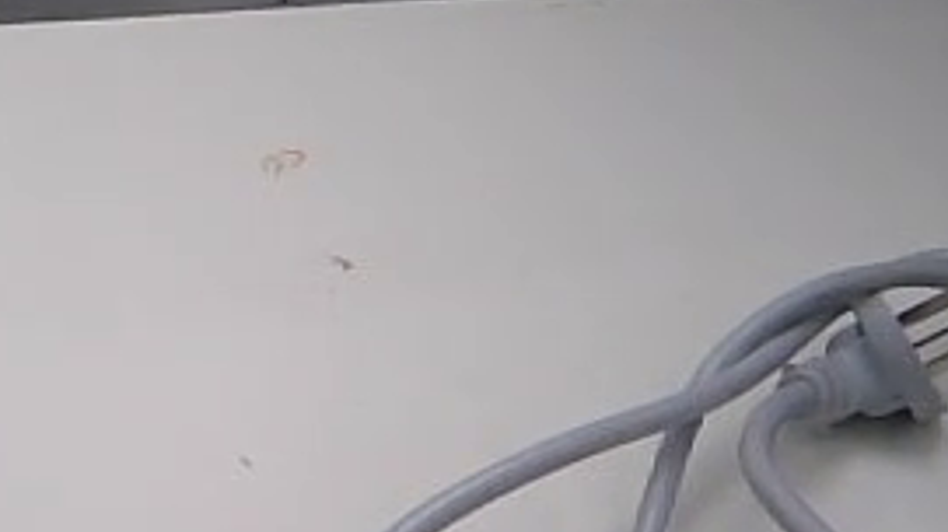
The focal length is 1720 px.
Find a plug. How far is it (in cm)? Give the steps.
Pixel: (883, 365)
Edge pixels: (854, 316), (943, 410)
Size in pixels = sqrt((943 - 854)^2 + (410 - 316)^2) = 129 px
Physical size: about 3.1 cm
Depth = focal length * physical size / size in pixels = 1720 * 3.1 / 129 = 41.3 cm
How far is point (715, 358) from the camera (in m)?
0.422
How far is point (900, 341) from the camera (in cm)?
41.7
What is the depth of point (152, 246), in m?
0.530
